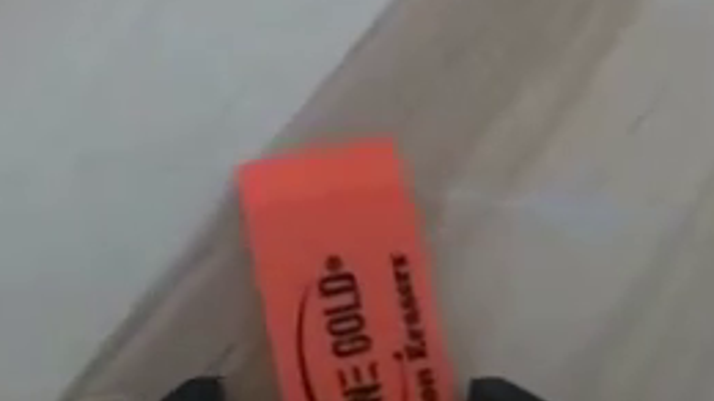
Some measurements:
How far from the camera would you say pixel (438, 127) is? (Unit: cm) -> 11.1
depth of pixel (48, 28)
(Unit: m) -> 0.105
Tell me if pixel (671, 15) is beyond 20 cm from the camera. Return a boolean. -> false
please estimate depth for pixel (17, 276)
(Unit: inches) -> 4.0
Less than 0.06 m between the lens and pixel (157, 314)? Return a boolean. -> false
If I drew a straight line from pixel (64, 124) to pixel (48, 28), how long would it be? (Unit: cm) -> 1.2
